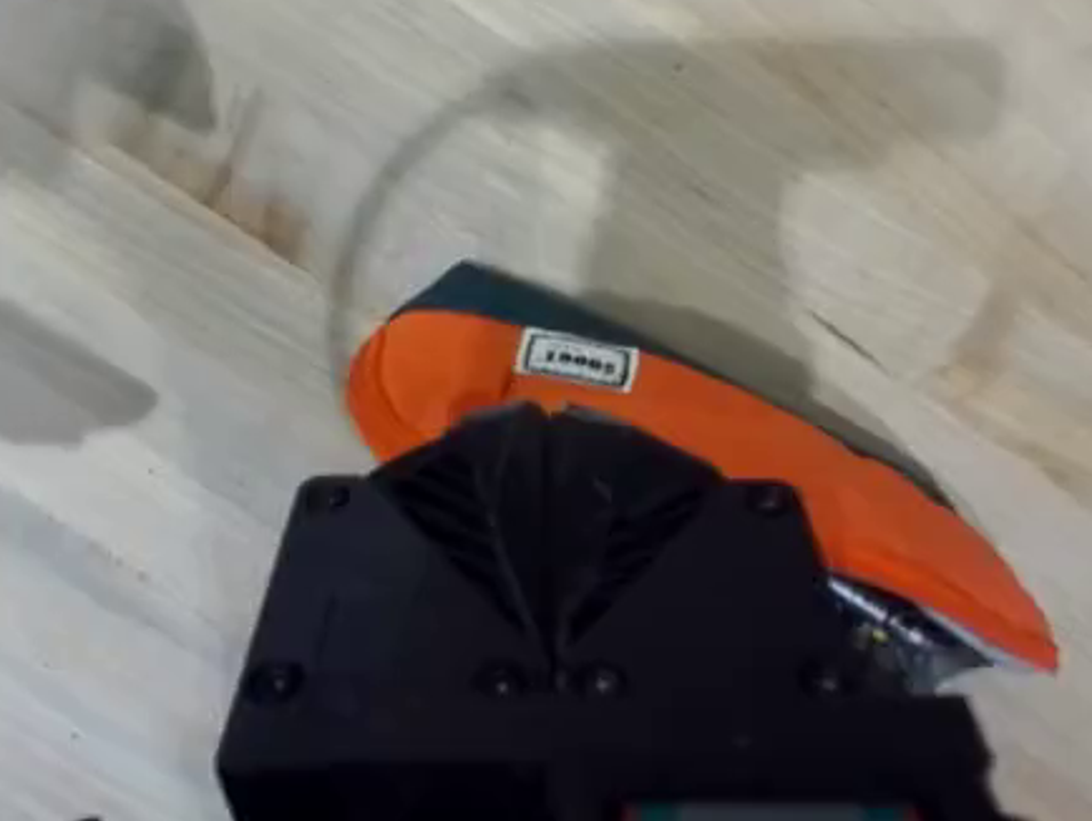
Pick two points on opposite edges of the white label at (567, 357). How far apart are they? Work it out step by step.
True size ~ 3.6 cm
Edges: (520, 349), (634, 369)
Apparent size = sqrt((634 - 520)**2 + (369 - 349)**2) = 116 px
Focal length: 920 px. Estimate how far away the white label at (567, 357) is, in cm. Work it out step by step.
Depth = focal length * true size / apparent size = 920 * 3.6 / 116 = 28.6 cm
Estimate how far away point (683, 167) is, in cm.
31.3
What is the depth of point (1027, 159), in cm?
30.7
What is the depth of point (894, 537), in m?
0.26
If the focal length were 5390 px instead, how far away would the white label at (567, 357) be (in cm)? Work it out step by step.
Depth = focal length * true size / apparent size = 5390 * 3.6 / 116 = 167.3 cm
